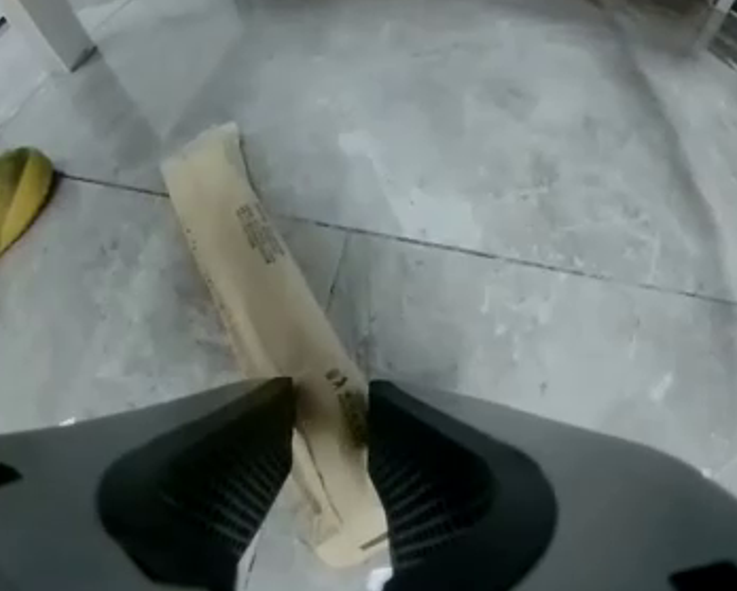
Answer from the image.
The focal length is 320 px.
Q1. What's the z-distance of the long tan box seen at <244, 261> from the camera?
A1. Approx. 13.8 centimeters.

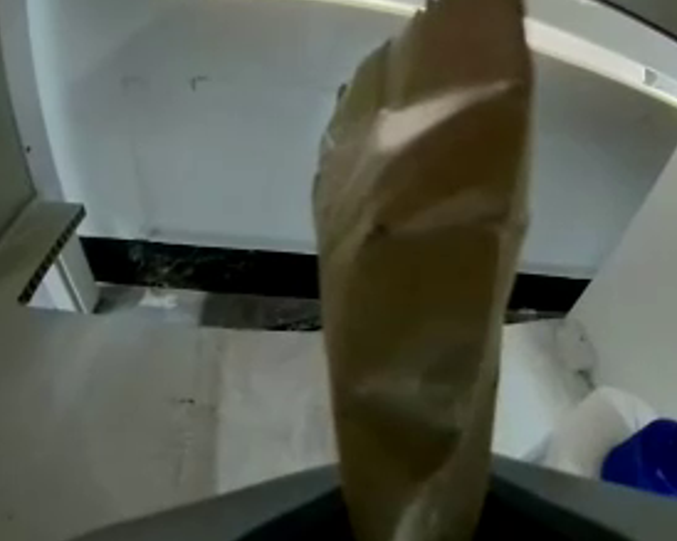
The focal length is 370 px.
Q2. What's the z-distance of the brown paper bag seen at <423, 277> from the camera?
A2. Approx. 5.5 centimeters.

